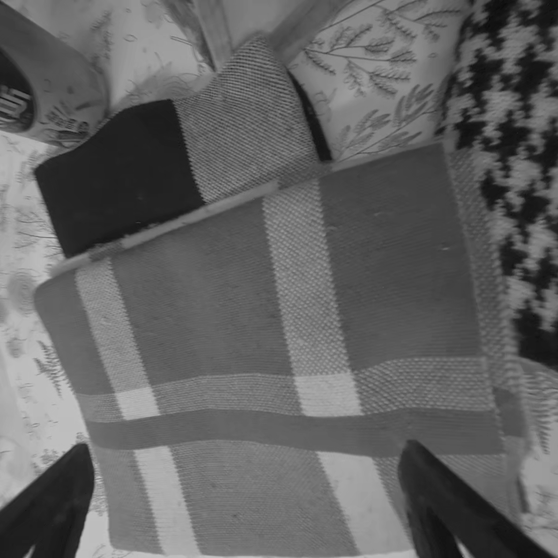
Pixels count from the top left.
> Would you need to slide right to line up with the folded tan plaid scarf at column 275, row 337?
yep
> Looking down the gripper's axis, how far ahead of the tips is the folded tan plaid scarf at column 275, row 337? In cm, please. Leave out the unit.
8.0
